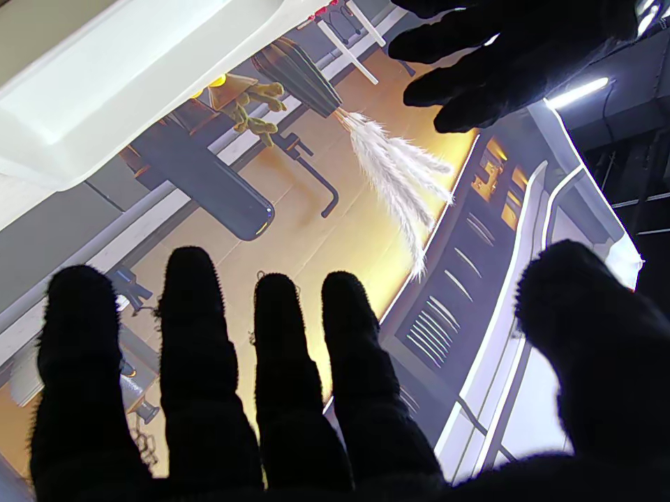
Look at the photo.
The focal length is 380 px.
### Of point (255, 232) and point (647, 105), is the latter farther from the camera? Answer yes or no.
Yes.

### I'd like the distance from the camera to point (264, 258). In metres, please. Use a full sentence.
Relative to the camera, point (264, 258) sits at a depth of 0.571 meters.

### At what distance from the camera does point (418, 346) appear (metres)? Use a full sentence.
The distance between the lens and point (418, 346) is 0.681 meters.

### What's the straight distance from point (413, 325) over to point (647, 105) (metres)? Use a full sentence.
The straight-line distance between point (413, 325) and point (647, 105) is 4.444 meters.

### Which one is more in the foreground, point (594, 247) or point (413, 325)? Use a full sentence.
In the comparison between point (594, 247) and point (413, 325), the closer to the camera is point (413, 325).

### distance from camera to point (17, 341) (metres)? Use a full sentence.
Measured from the camera, point (17, 341) is 0.386 meters away.

